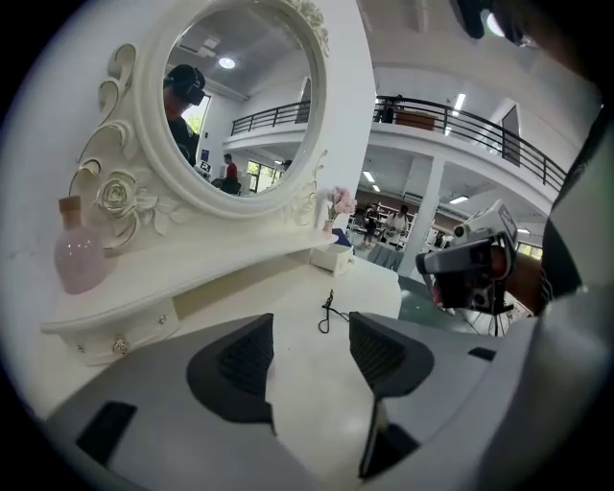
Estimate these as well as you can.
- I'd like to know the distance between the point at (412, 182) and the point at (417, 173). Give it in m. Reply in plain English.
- About 0.63 m.
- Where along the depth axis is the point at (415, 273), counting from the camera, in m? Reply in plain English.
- I'd say 2.58 m.
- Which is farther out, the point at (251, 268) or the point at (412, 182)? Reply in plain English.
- Probably the point at (412, 182).
